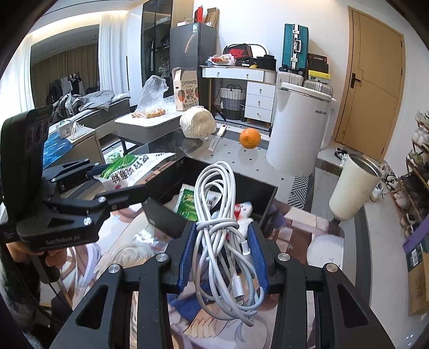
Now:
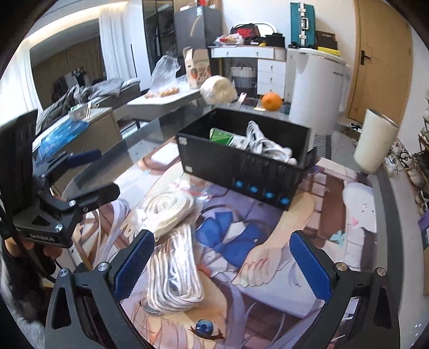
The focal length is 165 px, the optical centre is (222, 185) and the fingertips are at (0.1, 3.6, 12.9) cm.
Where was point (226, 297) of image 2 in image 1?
[179, 343]
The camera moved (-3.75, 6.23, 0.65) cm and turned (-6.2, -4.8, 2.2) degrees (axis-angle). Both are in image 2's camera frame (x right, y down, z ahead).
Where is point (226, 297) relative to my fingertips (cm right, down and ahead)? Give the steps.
In image 1: (179, 343)
Lens distortion: too large to triangulate
Depth by eye ≈ 13.7 cm
Right of the camera ≈ 0.4 cm
Down from the camera ≈ 11.1 cm
From the fingertips = (right, down, depth) - fingertips = (0.4, 11.1, 13.7) - (0.1, 3.6, 12.9) = (0.3, 7.5, 0.8) cm
Between the fingers? no
